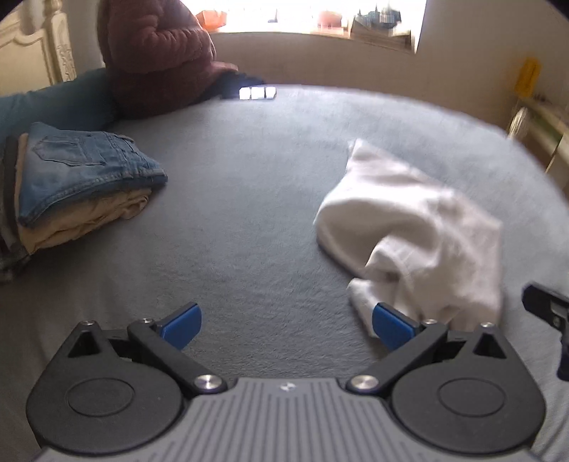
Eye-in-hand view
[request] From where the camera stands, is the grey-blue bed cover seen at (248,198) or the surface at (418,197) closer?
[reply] surface at (418,197)
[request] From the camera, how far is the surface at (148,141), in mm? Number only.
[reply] 522
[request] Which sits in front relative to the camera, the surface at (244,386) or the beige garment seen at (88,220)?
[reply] surface at (244,386)
